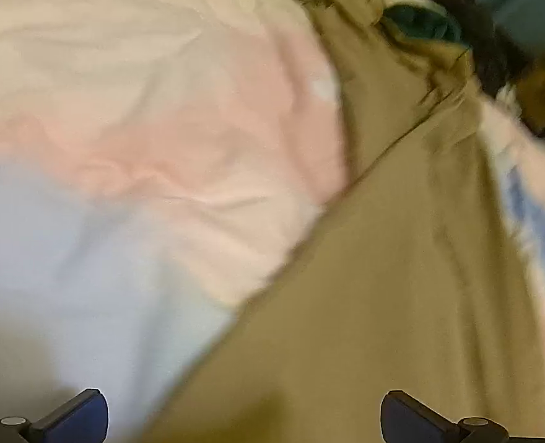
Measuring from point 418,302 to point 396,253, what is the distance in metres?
0.035

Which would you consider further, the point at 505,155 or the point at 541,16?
the point at 541,16

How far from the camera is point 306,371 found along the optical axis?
224mm

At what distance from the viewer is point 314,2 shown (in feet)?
1.610

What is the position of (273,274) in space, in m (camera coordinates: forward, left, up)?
(0.250, -0.001, -0.029)

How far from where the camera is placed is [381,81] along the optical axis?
0.422 m

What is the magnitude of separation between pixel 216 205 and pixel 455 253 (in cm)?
19.7

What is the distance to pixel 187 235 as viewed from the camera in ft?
0.767

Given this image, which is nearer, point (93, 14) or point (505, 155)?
point (93, 14)

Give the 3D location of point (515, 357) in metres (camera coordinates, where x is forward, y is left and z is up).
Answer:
(0.319, -0.194, -0.101)

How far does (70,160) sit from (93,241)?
0.160 ft

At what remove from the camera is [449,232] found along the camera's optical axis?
0.352 meters

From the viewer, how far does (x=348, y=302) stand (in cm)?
26.0

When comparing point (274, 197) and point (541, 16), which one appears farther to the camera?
point (541, 16)

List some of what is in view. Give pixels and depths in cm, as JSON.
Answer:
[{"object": "cover", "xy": [24, 113], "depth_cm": 22.1}, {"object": "trousers", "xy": [396, 275], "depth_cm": 29.2}]

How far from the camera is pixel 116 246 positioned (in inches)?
8.25

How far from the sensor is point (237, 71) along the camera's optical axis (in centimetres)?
34.6
